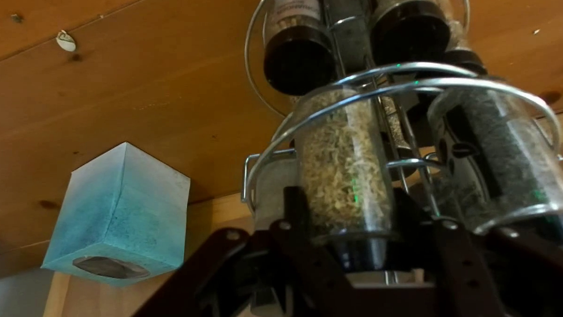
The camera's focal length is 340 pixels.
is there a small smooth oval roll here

no

Where in the image do you see any container, and how far from the camera (in m)? Don't guess: give N/A if it isn't shown.

(344, 165), 0.141 meters

How much distance lies between the point at (90, 189) and the point at (383, 315), point to point? Give it in m. Just the number.

0.422

